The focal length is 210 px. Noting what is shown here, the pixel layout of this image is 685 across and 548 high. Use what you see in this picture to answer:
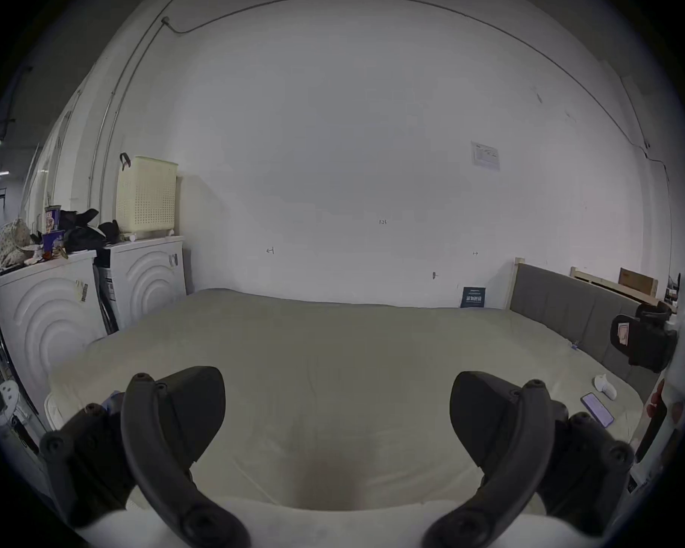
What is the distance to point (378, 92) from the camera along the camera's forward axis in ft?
3.187

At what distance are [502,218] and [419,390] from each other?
1199 millimetres

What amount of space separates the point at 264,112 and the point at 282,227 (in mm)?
780

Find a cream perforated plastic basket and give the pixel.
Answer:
(147, 196)

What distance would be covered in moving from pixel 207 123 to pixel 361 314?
162.6 centimetres

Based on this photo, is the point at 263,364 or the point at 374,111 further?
the point at 374,111

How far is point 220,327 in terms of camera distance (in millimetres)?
738

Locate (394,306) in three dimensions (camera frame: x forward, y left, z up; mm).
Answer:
(1142, -284, -179)

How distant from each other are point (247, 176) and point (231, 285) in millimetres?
692

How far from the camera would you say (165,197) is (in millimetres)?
999

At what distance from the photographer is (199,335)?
0.652 m

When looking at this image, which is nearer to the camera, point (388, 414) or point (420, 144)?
point (388, 414)

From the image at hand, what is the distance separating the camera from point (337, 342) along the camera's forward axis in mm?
740

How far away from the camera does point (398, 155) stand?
3.464ft

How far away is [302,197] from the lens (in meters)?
1.135

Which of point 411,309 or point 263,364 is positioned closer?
point 263,364

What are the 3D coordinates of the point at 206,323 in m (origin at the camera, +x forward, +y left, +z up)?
(0.752, 0.560, -0.205)

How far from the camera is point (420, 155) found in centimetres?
104.7
